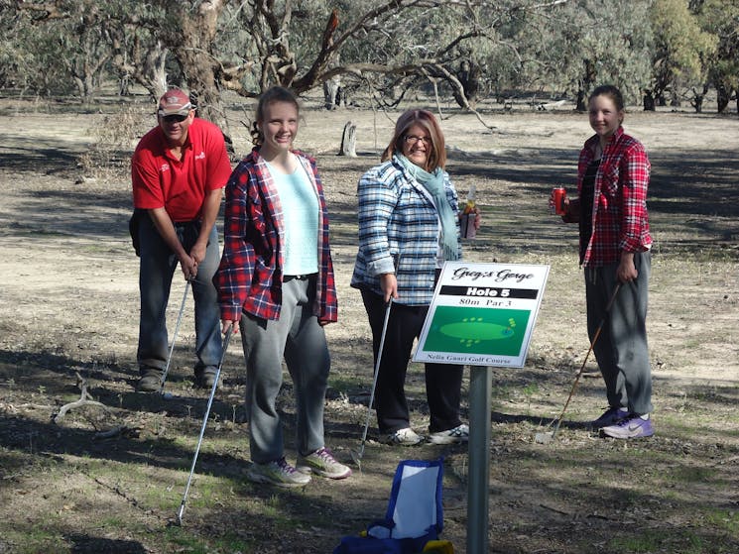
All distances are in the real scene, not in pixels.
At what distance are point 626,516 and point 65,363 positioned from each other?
436 cm

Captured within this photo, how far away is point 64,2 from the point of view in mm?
21969

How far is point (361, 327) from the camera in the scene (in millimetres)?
9773

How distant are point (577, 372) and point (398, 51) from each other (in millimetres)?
16762

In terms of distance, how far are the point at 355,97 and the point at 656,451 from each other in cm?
5141

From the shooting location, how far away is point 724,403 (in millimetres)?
7387

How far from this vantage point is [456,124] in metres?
43.2

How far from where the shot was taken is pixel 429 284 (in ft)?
19.7

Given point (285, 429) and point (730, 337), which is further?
point (730, 337)

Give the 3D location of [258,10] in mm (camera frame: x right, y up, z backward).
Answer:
(-2139, 5138, -22375)

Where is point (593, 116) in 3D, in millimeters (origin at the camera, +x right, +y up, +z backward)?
(1187, 851, -6152)

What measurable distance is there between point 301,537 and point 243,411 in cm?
214

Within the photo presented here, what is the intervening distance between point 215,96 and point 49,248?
913 cm

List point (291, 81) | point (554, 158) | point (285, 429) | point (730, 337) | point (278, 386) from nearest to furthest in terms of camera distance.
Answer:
1. point (278, 386)
2. point (285, 429)
3. point (730, 337)
4. point (291, 81)
5. point (554, 158)

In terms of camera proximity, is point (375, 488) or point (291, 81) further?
point (291, 81)

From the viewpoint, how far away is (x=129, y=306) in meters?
10.4

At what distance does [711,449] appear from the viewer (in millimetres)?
6320

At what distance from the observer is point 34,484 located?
17.7 feet

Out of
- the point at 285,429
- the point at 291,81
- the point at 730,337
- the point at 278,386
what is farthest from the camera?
the point at 291,81

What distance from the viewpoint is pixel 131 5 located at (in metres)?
21.9

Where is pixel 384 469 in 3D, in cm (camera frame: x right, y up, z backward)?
(7, -97, -585)

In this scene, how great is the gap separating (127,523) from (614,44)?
154ft

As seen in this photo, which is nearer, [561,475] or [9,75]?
[561,475]
